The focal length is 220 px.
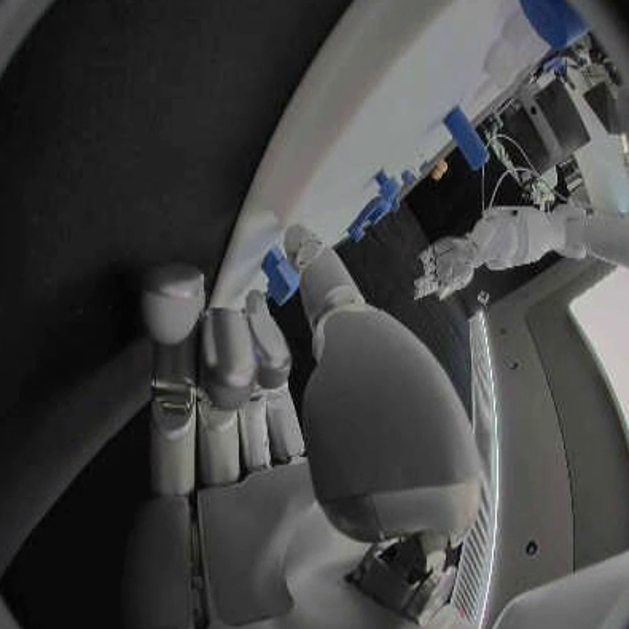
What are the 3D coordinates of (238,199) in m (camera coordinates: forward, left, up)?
(0.081, 0.031, 0.038)

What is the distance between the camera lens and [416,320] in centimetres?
131.1

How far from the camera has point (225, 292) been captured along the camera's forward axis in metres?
0.132

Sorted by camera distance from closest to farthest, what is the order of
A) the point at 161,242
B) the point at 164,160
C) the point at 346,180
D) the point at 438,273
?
the point at 164,160 < the point at 161,242 < the point at 346,180 < the point at 438,273

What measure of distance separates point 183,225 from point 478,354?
252.8 cm

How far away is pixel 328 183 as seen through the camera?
8.5 cm

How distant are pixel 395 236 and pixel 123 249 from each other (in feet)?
5.684

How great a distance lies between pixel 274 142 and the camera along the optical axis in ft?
0.215

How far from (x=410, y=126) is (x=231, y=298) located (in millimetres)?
144

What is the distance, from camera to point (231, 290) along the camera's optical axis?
0.462 ft

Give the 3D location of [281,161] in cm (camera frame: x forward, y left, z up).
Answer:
(6.9, 1.1, 4.4)

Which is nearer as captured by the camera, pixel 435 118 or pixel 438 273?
pixel 435 118

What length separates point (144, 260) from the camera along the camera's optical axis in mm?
59

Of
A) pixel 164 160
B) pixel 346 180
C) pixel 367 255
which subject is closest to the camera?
pixel 164 160

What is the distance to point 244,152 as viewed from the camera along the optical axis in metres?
0.062

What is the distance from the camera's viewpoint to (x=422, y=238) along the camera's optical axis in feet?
6.722

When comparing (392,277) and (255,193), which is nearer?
(255,193)

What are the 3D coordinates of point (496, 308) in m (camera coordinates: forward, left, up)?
(2.063, -2.186, 0.108)

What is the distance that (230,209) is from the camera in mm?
82

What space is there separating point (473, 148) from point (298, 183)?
0.431 feet

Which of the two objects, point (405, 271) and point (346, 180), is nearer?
point (346, 180)

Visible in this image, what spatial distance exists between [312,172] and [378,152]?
0.044 meters

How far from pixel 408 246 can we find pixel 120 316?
187.6cm
